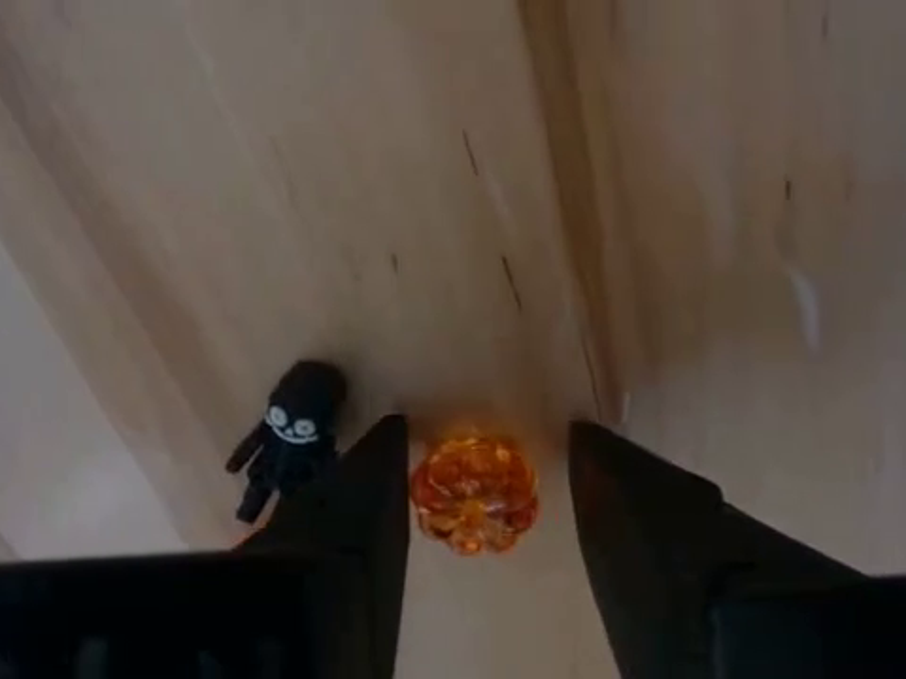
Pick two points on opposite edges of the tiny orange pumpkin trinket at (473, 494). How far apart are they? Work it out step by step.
Actual size ≈ 2.0 cm
Edges: (467, 434), (479, 550)
Size in the image = sqrt((479 - 467)^2 + (550 - 434)^2) = 117 px
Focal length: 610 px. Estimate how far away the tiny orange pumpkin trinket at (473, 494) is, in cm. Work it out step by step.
Distance = focal length * actual size / size in the image = 610 * 2.0 / 117 = 10.4 cm
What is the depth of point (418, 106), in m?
0.085
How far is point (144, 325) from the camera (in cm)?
10.5
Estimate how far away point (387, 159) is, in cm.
8.9
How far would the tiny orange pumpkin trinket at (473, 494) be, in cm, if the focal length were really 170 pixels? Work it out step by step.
Distance = focal length * actual size / size in the image = 170 * 2.0 / 117 = 2.9 cm
